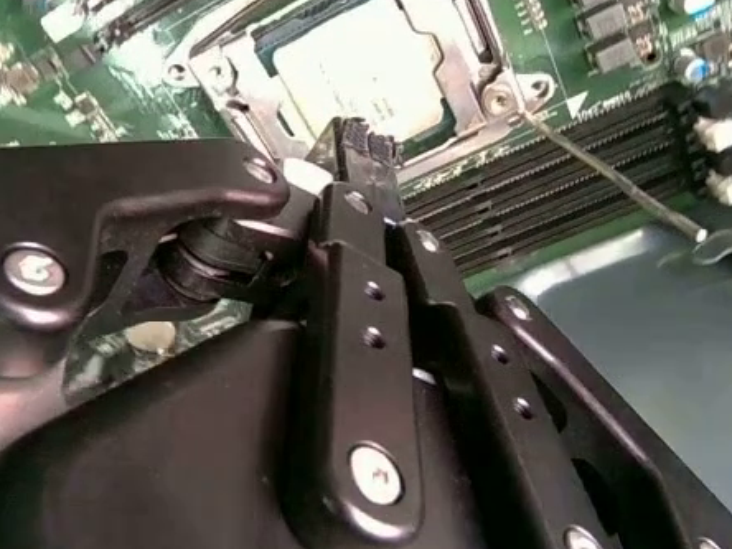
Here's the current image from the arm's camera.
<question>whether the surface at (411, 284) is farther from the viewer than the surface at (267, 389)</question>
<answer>yes</answer>
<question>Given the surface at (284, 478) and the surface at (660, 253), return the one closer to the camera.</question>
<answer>the surface at (284, 478)</answer>
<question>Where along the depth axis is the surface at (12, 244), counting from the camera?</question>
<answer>0.070 metres</answer>
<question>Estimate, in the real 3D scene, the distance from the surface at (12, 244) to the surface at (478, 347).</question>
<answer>0.066 metres</answer>
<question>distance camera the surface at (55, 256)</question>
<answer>0.072 metres</answer>
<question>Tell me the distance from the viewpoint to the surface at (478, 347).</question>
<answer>0.101 metres</answer>
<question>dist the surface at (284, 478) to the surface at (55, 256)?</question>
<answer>0.036 metres</answer>
